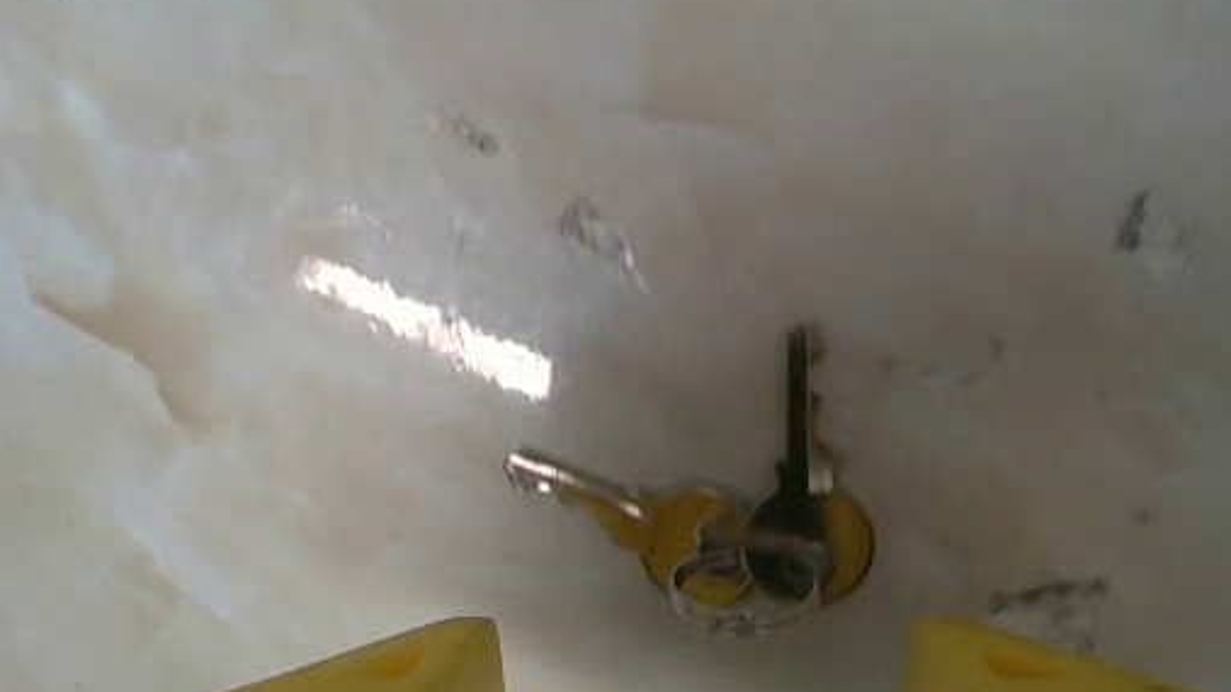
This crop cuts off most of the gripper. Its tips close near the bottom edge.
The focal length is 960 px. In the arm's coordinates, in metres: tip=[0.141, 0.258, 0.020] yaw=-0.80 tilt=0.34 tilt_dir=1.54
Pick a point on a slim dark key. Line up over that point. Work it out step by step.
Slim dark key: pixel (795, 404)
Going straight down, the gripper lands at: (731, 598)
Gap right in the image: about 0.007 m
Gap up in the image: about 0.023 m
Image right, in the arm's axes = (cos(yaw), sin(yaw)) = (cos(-0.80), sin(-0.80)) = (0.697, -0.717)
Image up, in the arm's axes = (-sin(yaw), cos(yaw)) = (0.717, 0.697)
Move = gap right * image right + gap up * image up = 0.007 * (0.697, -0.717) + 0.023 * (0.717, 0.697) = (0.021, 0.011) m
New position = tip + move = (0.141, 0.258) + (0.021, 0.011) = (0.162, 0.269) m
Distance to move = sqrt(0.021^2 + 0.011^2) = 0.024 m
Lined up before the move (within 0.02 m)? 0.024 >= 0.02, so no
